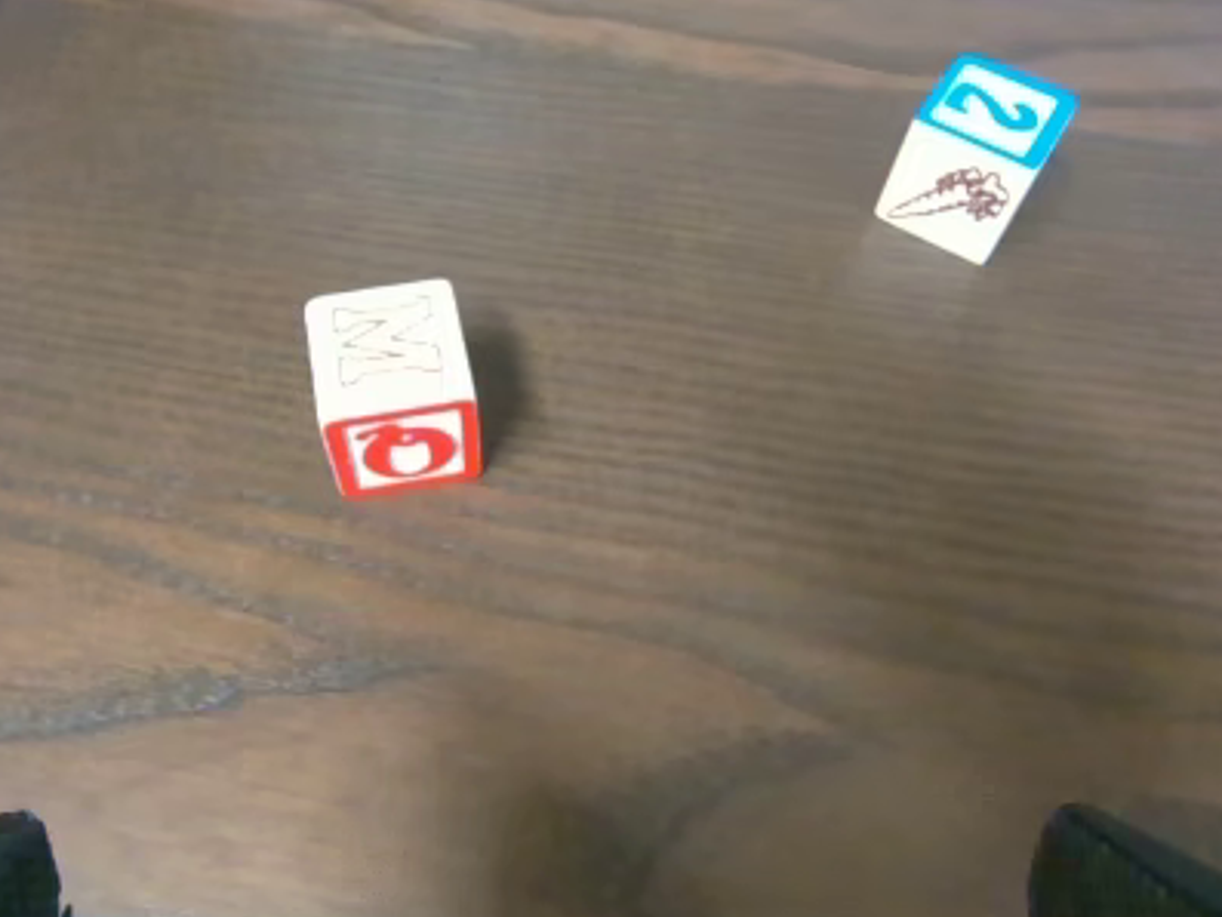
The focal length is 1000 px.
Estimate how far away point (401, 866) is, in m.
0.177
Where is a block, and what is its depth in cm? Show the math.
Location: (992, 121)
Edges: (911, 124), (1032, 184)
Apparent size = sqrt((1032 - 911)^2 + (184 - 124)^2) = 135 px
Physical size ≈ 3.0 cm
Distance = focal length * physical size / apparent size = 1000 * 3.0 / 135 = 22.2 cm
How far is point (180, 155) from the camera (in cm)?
25.9
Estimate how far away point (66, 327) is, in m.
0.233
